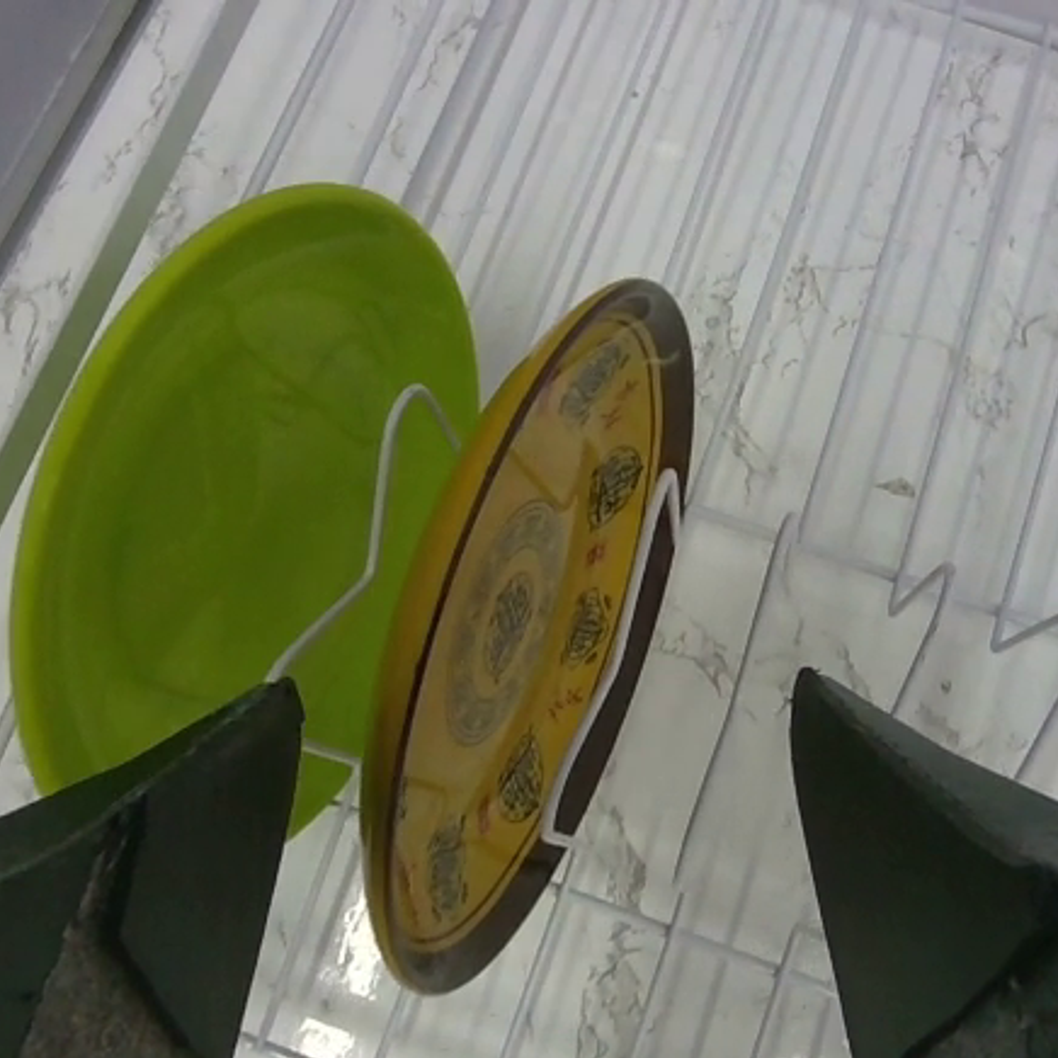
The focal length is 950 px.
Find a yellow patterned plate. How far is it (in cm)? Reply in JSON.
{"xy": [520, 576], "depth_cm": 20.3}
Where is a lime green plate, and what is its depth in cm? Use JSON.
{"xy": [195, 522], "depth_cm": 18.1}
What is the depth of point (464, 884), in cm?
21.2
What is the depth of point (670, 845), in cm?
27.1
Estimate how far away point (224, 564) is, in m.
0.190
